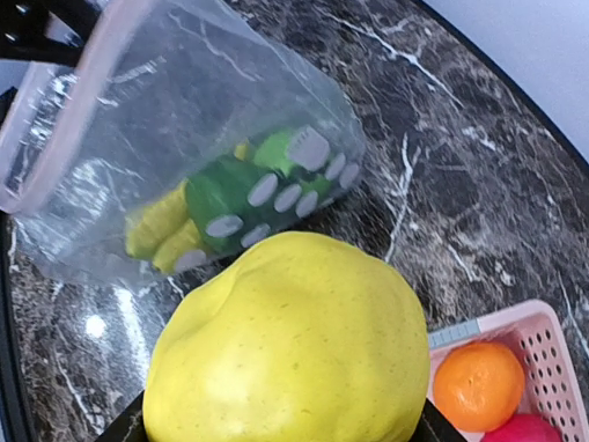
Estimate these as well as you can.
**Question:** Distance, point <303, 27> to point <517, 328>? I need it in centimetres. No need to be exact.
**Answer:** 49 centimetres.

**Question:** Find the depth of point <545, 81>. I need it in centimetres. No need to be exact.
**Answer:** 41 centimetres.

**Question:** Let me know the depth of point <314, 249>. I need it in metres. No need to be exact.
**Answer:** 0.09 metres.

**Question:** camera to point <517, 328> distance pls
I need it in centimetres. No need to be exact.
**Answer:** 28 centimetres.

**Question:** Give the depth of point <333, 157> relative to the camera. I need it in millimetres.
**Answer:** 319 millimetres.

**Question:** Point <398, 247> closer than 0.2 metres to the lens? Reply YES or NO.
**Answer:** NO.

